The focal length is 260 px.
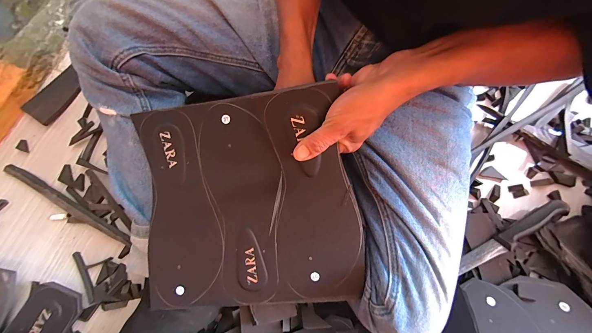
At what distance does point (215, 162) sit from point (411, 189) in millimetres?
240

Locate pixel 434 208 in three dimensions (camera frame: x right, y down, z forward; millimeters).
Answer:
(165, 50, 313)

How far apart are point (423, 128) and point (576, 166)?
0.33m

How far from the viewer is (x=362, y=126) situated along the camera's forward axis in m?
0.26

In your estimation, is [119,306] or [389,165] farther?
[119,306]

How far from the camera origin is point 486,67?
251 mm

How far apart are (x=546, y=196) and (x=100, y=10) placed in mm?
706

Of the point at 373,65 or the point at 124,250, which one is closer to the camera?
the point at 373,65

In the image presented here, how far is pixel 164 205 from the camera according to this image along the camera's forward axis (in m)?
0.34

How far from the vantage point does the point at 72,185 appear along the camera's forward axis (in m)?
0.45

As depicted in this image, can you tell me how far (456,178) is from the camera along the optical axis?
0.33 metres

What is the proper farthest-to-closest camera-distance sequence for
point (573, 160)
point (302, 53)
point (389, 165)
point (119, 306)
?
point (573, 160) > point (119, 306) > point (389, 165) > point (302, 53)

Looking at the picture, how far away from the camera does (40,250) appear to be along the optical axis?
0.43 meters

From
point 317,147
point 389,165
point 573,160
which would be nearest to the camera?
point 317,147

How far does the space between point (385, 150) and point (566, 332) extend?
1.051 ft

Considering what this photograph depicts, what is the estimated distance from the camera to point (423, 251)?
0.959 feet

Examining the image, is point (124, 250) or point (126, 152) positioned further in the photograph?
point (124, 250)

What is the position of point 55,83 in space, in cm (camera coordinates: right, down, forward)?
(-45.9, -15.9, 50.2)

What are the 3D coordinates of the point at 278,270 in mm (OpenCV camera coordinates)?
(-21, 129, 326)

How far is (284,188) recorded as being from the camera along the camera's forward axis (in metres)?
0.31

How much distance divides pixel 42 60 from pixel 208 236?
0.50 m

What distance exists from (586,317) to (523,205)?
16.5cm

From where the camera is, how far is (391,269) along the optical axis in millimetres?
294
